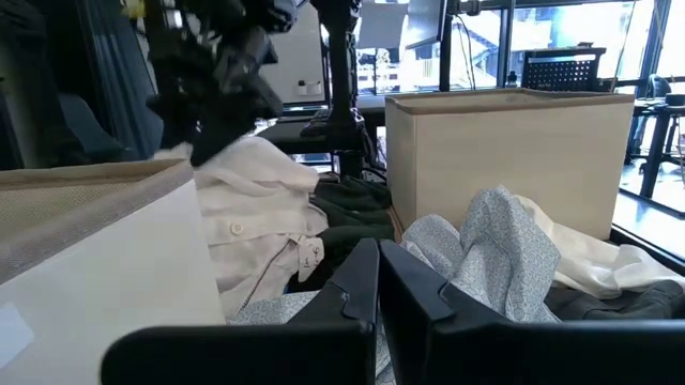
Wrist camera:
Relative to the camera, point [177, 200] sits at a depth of 183 mm.
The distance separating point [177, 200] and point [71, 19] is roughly 3215 mm.
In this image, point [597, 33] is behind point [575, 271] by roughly 2972 mm.
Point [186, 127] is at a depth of 397 mm.
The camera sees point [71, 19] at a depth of 2461 mm.
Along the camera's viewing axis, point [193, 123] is 397 mm out.
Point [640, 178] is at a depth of 3184 mm.
